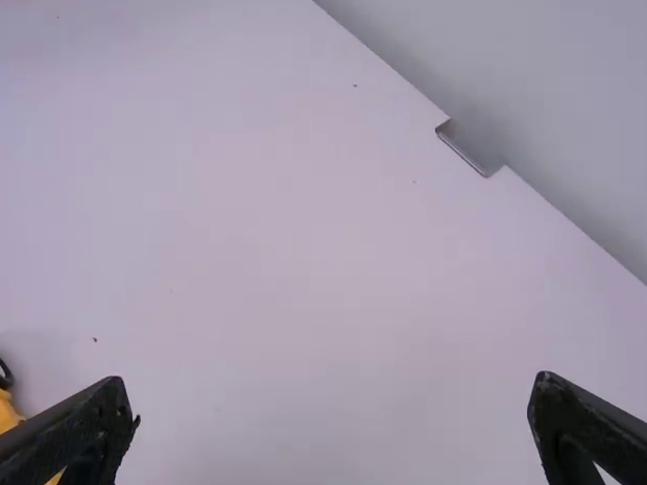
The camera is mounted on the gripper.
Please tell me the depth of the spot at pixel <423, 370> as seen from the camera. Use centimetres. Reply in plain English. The z-distance from the camera to the spot at pixel <423, 370> is 25.6 cm.
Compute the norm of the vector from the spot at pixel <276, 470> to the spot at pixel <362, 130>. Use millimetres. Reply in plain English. Between the spot at pixel <276, 470> and the spot at pixel <362, 130>, the distance is 262 mm.
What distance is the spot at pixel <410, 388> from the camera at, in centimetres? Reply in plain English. The spot at pixel <410, 388> sits 24.8 cm from the camera.
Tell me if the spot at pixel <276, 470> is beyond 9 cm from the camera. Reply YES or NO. YES
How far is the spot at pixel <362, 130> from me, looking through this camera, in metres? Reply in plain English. The estimated depth of the spot at pixel <362, 130> from the camera is 0.350 m.
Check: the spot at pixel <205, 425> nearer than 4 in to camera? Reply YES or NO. NO
